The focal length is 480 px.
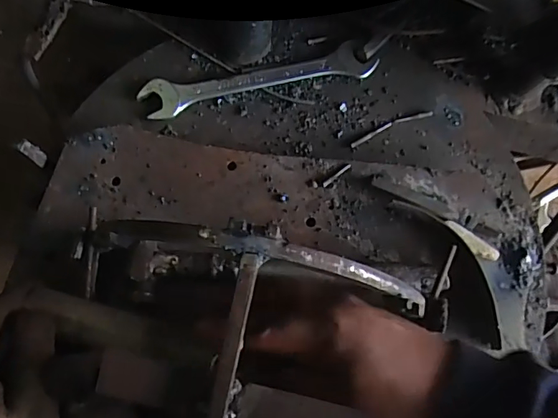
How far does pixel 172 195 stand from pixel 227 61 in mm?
139

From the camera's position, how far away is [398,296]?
288mm

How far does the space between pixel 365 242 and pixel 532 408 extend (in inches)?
6.61

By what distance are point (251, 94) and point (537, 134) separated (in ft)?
0.902

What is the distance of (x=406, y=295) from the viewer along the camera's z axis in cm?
28.9

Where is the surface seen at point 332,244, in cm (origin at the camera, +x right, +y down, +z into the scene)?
(4.2, 2.8, 38.2)

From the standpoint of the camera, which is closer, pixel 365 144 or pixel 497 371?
pixel 497 371

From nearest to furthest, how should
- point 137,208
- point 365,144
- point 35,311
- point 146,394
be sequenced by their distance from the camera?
point 146,394
point 35,311
point 137,208
point 365,144

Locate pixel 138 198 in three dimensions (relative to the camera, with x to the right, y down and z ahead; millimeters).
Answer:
(-114, -8, 380)

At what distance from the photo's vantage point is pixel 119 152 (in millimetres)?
390

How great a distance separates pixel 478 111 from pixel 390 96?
0.079 m

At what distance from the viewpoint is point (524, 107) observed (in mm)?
457

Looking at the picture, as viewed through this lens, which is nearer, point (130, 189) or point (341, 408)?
point (341, 408)

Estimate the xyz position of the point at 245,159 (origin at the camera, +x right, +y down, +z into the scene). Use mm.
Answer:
(-28, -41, 396)

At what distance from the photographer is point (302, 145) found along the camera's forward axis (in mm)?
424

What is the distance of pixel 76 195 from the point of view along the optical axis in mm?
378

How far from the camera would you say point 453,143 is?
433mm

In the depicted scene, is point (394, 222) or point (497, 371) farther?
point (394, 222)

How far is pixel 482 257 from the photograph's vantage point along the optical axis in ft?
1.257

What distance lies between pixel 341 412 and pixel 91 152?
0.277 metres

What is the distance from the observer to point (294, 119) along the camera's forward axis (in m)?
0.429

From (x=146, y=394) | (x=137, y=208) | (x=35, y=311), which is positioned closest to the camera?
(x=146, y=394)
